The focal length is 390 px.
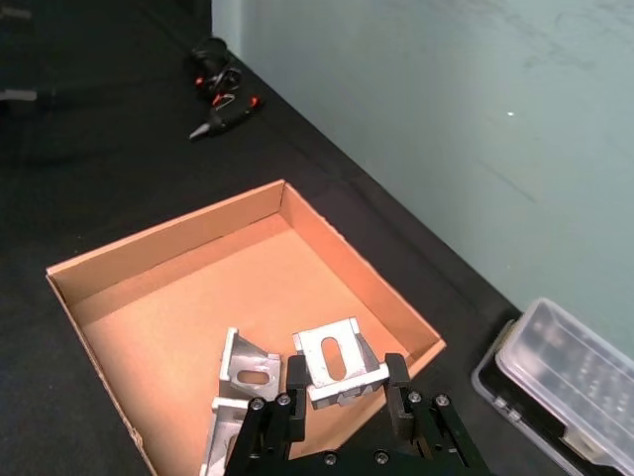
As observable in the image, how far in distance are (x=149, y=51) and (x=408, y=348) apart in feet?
1.68

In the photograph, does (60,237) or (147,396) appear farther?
(60,237)

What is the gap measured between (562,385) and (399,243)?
0.604 ft

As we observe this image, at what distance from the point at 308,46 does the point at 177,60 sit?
40.2 centimetres

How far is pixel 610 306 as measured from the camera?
56.9 centimetres

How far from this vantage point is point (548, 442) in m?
0.29

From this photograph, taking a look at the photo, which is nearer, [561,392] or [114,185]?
[561,392]

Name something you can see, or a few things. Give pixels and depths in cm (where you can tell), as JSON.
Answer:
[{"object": "box", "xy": [178, 248], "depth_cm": 32.5}, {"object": "slotted angle iron", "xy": [335, 358]}]

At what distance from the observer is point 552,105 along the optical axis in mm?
529

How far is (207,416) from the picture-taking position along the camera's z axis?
0.25 metres

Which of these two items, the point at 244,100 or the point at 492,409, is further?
the point at 244,100

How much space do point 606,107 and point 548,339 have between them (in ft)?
1.16

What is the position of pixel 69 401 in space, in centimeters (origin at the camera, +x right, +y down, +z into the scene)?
(-15.5, 10.2, 24.4)

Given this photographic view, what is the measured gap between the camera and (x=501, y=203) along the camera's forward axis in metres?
0.64

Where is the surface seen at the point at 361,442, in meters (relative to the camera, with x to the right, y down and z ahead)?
(0.031, 0.142, 0.270)

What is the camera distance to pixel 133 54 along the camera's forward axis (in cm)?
52.1

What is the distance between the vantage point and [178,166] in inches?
15.90

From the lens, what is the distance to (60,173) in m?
0.36
